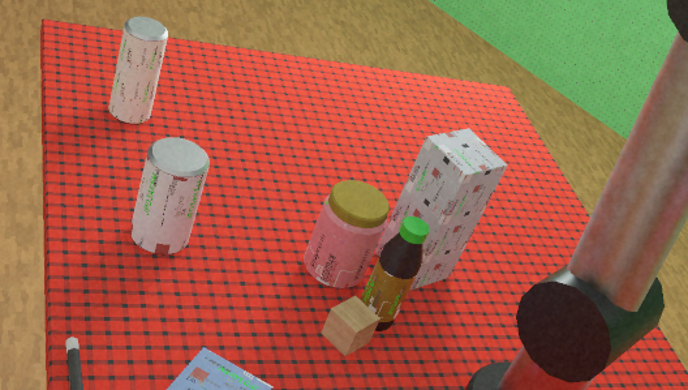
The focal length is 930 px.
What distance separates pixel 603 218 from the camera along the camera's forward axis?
2.693ft

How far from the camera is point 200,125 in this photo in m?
1.263

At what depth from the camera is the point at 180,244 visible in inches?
41.37

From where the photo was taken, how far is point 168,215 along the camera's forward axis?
3.318 feet

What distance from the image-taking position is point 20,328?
1.985m

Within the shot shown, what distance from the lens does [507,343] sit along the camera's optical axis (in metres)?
1.112

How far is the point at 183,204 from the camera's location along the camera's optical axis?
39.62 inches

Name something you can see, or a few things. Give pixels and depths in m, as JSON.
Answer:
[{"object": "box", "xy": [446, 198], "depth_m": 1.051}, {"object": "can", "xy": [137, 69], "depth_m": 1.163}]

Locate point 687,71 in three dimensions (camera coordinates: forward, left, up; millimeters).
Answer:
(727, -274, 99)

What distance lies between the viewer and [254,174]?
121.8 cm

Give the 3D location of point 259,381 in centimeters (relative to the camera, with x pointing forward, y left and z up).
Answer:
(87.4, 7.9, -17.5)
